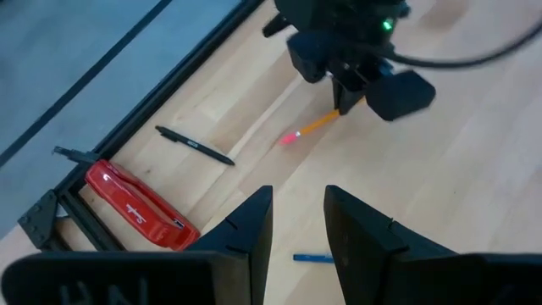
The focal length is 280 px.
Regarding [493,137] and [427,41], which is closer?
[493,137]

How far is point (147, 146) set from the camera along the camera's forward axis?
43.2 cm

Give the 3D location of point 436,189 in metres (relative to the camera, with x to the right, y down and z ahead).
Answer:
(0.210, 0.044, 0.351)

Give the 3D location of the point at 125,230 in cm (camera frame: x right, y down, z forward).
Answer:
(-21.3, 11.0, 39.3)

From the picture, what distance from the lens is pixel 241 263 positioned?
57 mm

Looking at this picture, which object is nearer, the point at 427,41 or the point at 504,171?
the point at 504,171

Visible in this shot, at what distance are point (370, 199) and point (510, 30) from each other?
0.339m

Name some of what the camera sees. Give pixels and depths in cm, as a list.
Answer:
- small blue stick (313,257): 34.2 cm
- black pen (194,146): 41.4 cm
- glossy red stapler (135,206): 33.9 cm

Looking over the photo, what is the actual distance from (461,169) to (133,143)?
0.478 m

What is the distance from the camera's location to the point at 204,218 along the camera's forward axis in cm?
38.3

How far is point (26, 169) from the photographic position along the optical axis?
1.535 m

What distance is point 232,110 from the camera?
43.0 centimetres

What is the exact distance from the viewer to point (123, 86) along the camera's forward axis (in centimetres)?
161.4

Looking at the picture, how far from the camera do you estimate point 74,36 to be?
1.821m

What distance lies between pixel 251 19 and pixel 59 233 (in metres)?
0.457

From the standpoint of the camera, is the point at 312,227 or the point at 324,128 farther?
the point at 324,128

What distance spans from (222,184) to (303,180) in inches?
4.58

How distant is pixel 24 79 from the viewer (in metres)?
1.761
